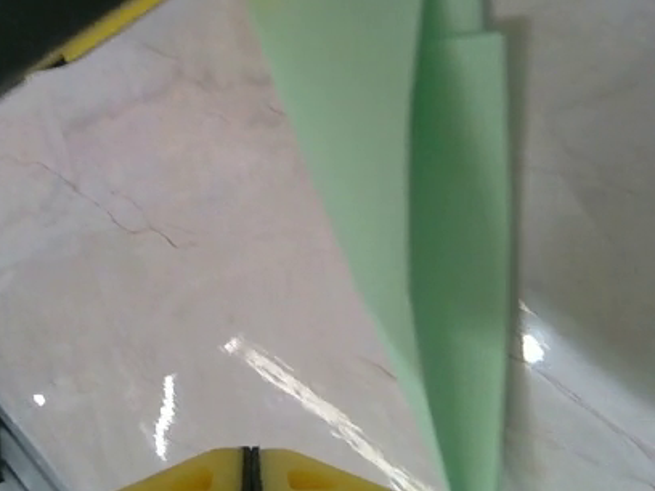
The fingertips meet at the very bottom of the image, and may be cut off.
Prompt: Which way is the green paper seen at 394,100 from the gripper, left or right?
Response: Right

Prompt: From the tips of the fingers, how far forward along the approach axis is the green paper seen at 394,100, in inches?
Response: Approx. 1.9 in

